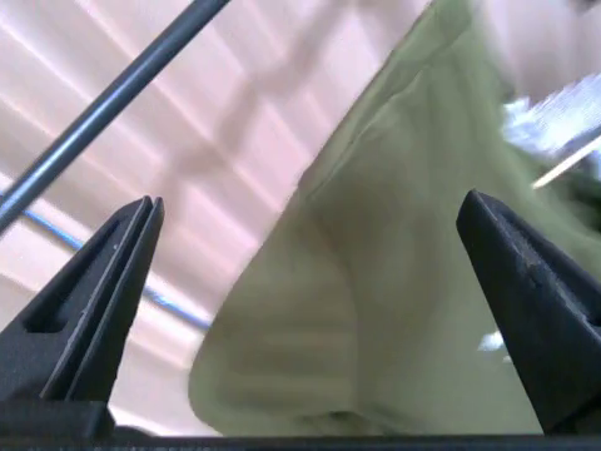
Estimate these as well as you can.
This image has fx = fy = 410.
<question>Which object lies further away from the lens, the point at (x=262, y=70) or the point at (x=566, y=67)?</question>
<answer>The point at (x=566, y=67) is more distant.</answer>
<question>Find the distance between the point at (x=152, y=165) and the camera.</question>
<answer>That's 24.4 inches.</answer>
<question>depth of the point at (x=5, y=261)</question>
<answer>It's 22.8 inches away.</answer>
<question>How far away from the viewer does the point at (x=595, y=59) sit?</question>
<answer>Estimated at 45.7 inches.</answer>
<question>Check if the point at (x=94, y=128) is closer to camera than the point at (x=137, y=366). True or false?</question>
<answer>true</answer>
